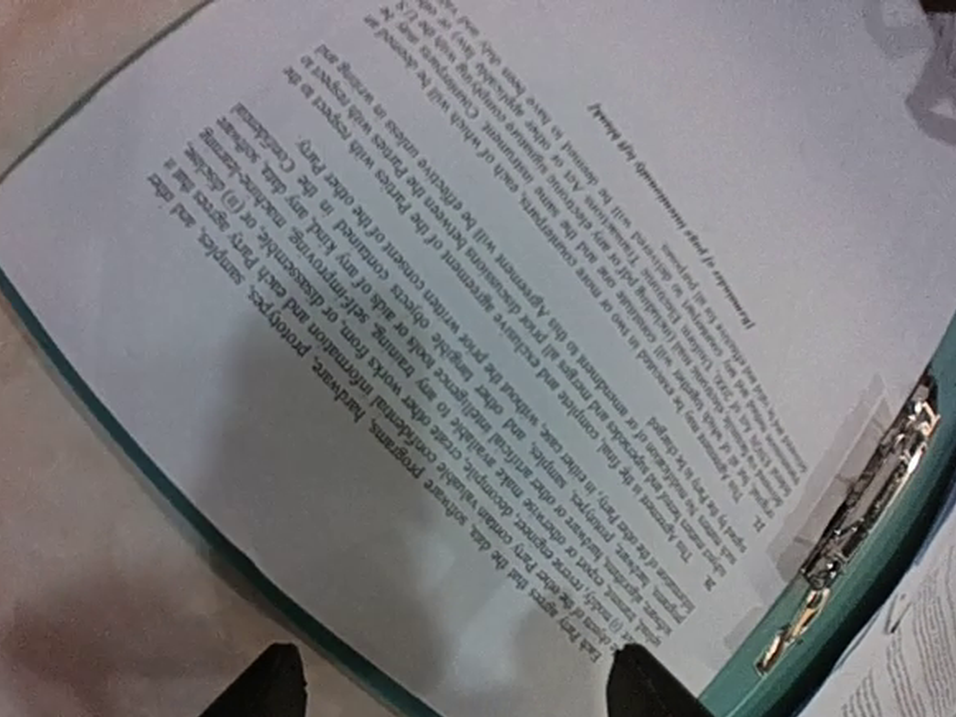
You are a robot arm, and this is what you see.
(1) What lateral offset separates the clip seen at (861, 494) from the gripper's fingertips? I need it in m. Digits only. Count right as positive.
Solution: 0.121
(2) How far vertically does the clip seen at (861, 494) sit from the gripper's forward line, in the gripper's own frame? I need it in m. Digits only. Count up as positive.
Solution: 0.001
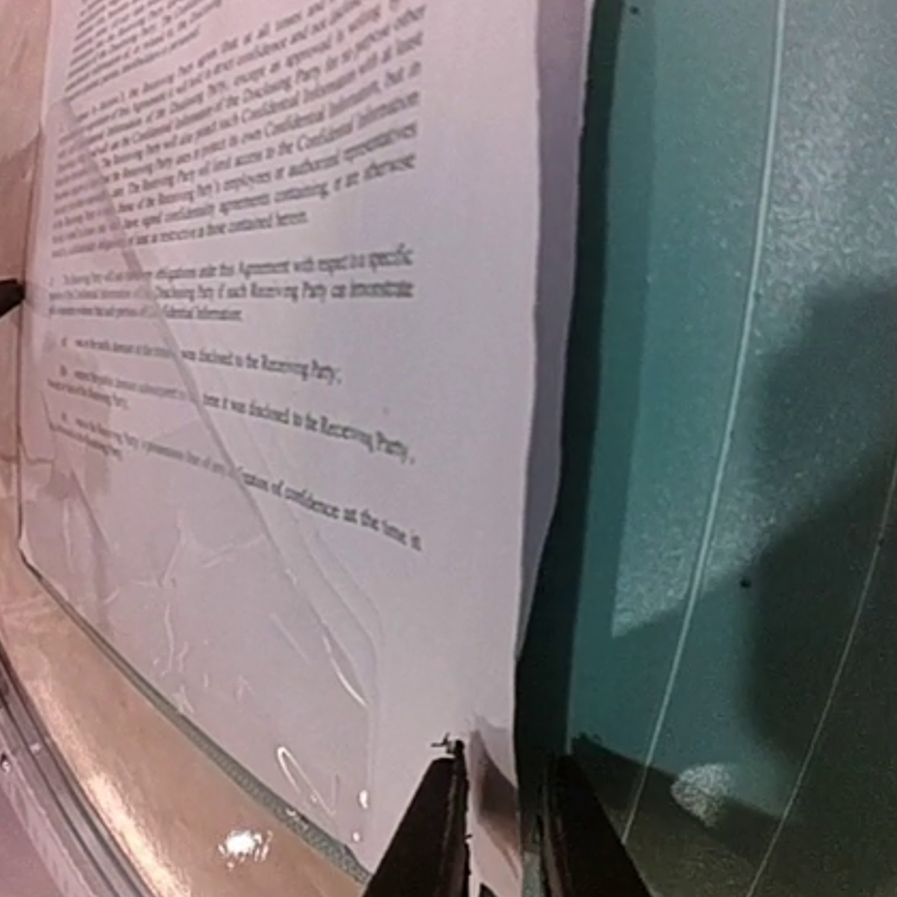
(3) What lateral offset separates the folder seen at (769, 435) from the gripper's fingertips? I need it in m. Digits only. Count right as positive.
Solution: 0.030
(4) How far vertically does the folder seen at (769, 435) sit from the gripper's forward line, in the gripper's own frame? I need it in m. Digits only. Positive means up.
Solution: 0.052
